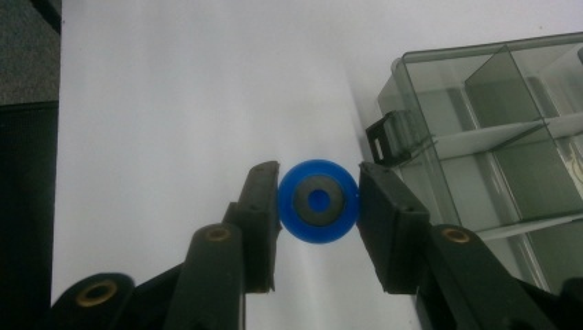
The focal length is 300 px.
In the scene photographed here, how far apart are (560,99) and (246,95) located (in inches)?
8.42

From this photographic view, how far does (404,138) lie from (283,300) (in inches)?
4.01

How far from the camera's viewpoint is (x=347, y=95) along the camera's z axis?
191 mm

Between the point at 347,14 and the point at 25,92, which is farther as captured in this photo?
the point at 25,92

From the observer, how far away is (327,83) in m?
0.19

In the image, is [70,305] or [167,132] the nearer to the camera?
[70,305]

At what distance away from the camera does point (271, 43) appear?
19.8 cm

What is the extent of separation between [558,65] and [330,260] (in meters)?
0.20

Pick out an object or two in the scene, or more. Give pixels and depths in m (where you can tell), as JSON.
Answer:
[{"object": "box latch", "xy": [387, 135], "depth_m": 0.161}, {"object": "little blue wheel", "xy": [318, 201], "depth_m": 0.086}, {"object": "clear grey box", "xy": [494, 138]}, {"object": "white table", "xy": [172, 90], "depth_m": 0.180}]

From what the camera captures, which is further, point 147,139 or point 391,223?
point 147,139

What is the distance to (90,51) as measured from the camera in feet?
0.60

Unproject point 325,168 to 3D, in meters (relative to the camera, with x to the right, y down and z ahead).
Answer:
(0.010, 0.001, 0.085)

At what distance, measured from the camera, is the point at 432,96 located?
0.641 feet

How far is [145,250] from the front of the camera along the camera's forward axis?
0.496ft

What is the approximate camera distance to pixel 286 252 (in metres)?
0.16

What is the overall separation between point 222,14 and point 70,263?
0.17 m

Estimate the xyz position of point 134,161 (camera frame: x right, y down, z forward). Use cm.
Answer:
(-8.7, -0.2, 16.5)

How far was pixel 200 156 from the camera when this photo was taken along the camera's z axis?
169mm
